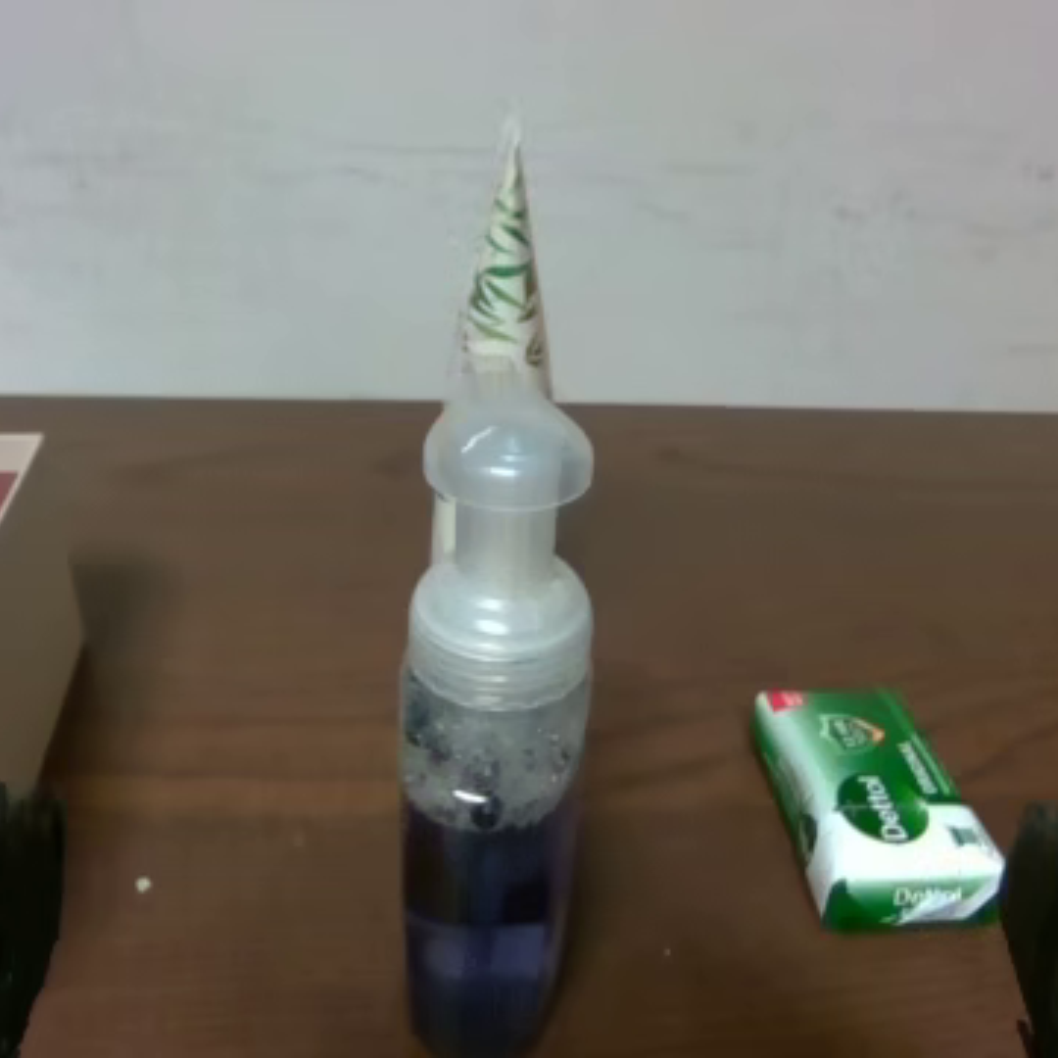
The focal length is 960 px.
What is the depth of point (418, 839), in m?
0.211
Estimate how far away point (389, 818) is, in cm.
31.6
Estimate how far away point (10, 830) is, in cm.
8.7
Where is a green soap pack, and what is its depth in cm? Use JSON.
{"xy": [900, 856], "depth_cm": 28.1}
